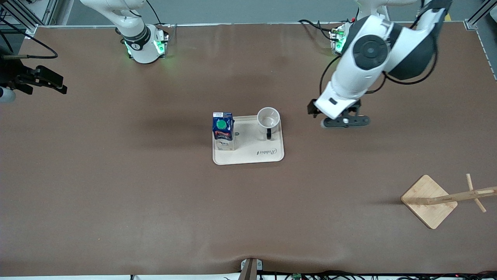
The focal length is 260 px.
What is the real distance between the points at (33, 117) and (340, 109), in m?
1.348
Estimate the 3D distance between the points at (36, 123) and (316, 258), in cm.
134.9
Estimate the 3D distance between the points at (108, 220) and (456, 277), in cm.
132.9
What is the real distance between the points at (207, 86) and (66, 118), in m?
0.667
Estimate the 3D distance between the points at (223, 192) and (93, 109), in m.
0.735
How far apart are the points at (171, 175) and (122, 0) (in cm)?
68.8
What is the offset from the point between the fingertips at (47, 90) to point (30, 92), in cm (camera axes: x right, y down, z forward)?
-4.2, 0.6, -0.3
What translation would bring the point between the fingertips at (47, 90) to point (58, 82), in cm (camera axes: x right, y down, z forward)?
7.0, -1.0, -5.4
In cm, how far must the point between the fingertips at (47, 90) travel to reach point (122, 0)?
46.5
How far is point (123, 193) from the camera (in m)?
1.061
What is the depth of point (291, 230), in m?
0.995
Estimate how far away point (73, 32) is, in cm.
136.4
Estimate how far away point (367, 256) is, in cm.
95.8
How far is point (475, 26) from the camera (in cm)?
133.3
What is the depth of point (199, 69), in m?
1.264
